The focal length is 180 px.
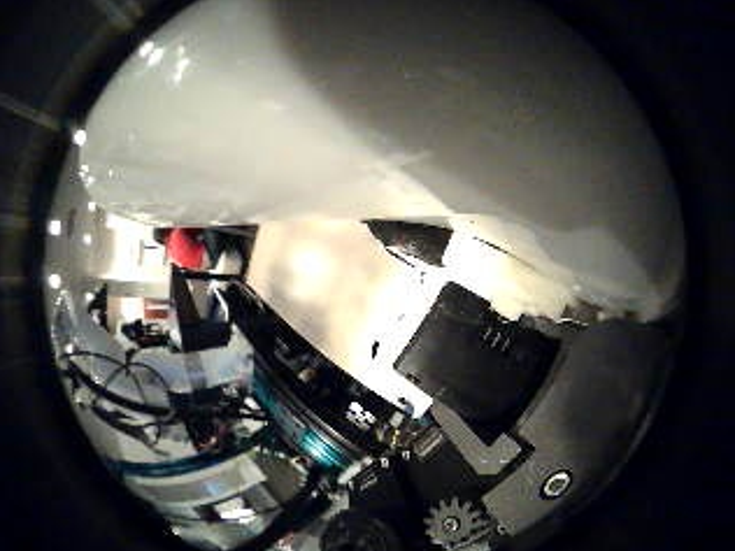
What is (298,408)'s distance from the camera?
28.8cm

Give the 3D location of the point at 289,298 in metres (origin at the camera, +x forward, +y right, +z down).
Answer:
(0.384, -0.179, 0.054)

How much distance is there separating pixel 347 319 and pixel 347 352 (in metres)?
0.060

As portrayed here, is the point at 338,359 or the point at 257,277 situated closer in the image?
the point at 338,359

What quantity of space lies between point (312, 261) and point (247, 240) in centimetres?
188.1

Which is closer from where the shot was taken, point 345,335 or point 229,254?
point 345,335

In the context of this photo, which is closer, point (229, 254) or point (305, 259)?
point (305, 259)

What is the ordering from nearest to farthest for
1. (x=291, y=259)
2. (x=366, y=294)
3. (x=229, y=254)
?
(x=366, y=294) → (x=291, y=259) → (x=229, y=254)

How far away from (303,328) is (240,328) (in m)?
0.227

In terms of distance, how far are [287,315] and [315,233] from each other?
0.653 ft

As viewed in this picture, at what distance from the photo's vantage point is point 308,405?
0.283 m

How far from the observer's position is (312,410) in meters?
0.276

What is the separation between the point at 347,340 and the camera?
301 millimetres

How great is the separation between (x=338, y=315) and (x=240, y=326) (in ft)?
1.111

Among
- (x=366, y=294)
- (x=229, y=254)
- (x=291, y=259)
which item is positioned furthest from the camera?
(x=229, y=254)

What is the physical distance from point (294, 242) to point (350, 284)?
0.188 m

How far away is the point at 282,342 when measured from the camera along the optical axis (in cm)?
38.5

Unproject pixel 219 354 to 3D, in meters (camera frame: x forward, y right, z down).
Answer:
(0.339, -0.376, 0.204)

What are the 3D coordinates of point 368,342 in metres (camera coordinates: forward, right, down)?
(0.281, 0.002, 0.112)

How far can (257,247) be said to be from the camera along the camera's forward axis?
481mm

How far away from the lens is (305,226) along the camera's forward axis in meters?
0.373

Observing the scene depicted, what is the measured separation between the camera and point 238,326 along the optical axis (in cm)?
41.7

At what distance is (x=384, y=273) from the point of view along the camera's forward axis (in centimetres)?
27.4
